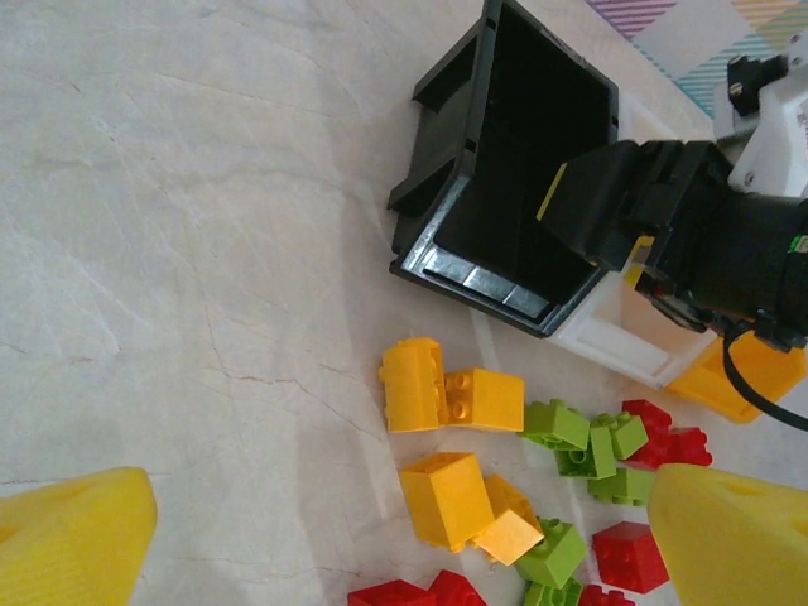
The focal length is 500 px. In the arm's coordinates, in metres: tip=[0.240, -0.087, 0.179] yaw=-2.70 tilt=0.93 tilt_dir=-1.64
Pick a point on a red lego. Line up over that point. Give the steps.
Red lego: pixel (629, 561)
Where the gripper would land: (202, 478)
Offset right in the picture ≈ 0.261 m
Offset up in the picture ≈ -0.055 m
Picture right, in the arm's axes = (cos(yaw), sin(yaw)) = (cos(-2.70), sin(-2.70)) = (-0.904, -0.427)
Picture up, in the arm's axes = (-sin(yaw), cos(yaw)) = (0.427, -0.904)
Move = offset right × picture right + offset up × picture up = 0.261 × (-0.904, -0.427) + (-0.055) × (0.427, -0.904) = (-0.259, -0.062) m
New position = tip + move = (0.240, -0.087) + (-0.259, -0.062) = (-0.019, -0.149) m
Length of the move = √((-0.259)² + (-0.062)²) = 0.266 m
Lined up to begin with (within 0.02 m)? 0.266 ≥ 0.02, so no
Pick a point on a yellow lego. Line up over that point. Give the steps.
Yellow lego: pixel (445, 486)
Where the gripper would land: (202, 478)
Offset right in the picture ≈ 0.111 m
Offset up in the picture ≈ -0.005 m
Picture right, in the arm's axes = (cos(yaw), sin(yaw)) = (cos(-2.70), sin(-2.70)) = (-0.904, -0.427)
Picture up, in the arm's axes = (-sin(yaw), cos(yaw)) = (0.427, -0.904)
Move = offset right × picture right + offset up × picture up = 0.111 × (-0.904, -0.427) + (-0.005) × (0.427, -0.904) = (-0.102, -0.043) m
New position = tip + move = (0.240, -0.087) + (-0.102, -0.043) = (0.138, -0.130) m
Length of the move = √((-0.102)² + (-0.043)²) = 0.111 m
Lined up to begin with (within 0.02 m)? 0.111 ≥ 0.02, so no
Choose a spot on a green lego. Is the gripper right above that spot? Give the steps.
Green lego: pixel (551, 562)
Where the gripper would land: (202, 478)
Offset right in the picture ≈ 0.184 m
Offset up in the picture ≈ -0.047 m
Picture right, in the arm's axes = (cos(yaw), sin(yaw)) = (cos(-2.70), sin(-2.70)) = (-0.904, -0.427)
Picture up, in the arm's axes = (-sin(yaw), cos(yaw)) = (0.427, -0.904)
Move = offset right × picture right + offset up × picture up = 0.184 × (-0.904, -0.427) + (-0.047) × (0.427, -0.904) = (-0.186, -0.036) m
New position = tip + move = (0.240, -0.087) + (-0.186, -0.036) = (0.054, -0.123) m
Length of the move = √((-0.186)² + (-0.036)²) = 0.189 m
Lined up (within 0.02 m)? 0.189 ≥ 0.02, so no
